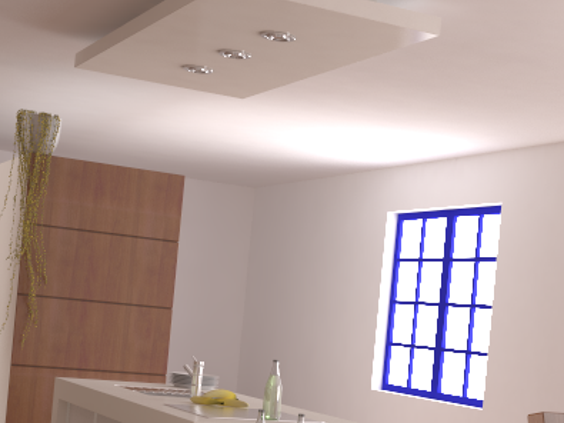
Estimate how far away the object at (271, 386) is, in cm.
494.6
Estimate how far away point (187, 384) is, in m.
6.58
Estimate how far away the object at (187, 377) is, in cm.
658.5
